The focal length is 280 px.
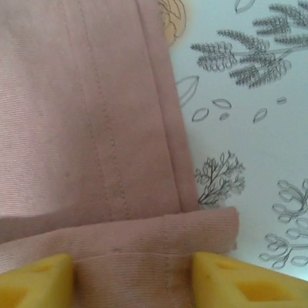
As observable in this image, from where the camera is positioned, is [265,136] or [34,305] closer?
[34,305]

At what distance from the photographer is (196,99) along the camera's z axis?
0.340 ft

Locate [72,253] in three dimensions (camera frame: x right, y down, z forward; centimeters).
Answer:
(-2.8, 3.4, 9.2)

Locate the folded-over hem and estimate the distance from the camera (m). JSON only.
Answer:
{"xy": [135, 238], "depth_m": 0.092}

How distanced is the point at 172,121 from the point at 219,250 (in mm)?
48

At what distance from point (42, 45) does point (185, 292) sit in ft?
0.34

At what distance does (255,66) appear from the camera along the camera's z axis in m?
0.10

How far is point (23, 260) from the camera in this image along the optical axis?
0.307 feet

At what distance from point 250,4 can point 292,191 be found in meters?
0.07

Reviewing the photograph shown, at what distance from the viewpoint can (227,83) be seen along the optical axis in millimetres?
103

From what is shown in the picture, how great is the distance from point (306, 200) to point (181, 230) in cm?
5.0

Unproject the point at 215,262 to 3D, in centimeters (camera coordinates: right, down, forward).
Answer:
(1.8, 3.2, 8.3)

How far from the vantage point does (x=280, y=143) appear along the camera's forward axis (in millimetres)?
105

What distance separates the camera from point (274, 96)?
0.340ft

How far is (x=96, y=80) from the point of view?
0.10 m

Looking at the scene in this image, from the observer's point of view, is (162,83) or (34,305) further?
(162,83)

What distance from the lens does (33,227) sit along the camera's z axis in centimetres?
10.7

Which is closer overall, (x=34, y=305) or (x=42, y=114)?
(x=34, y=305)
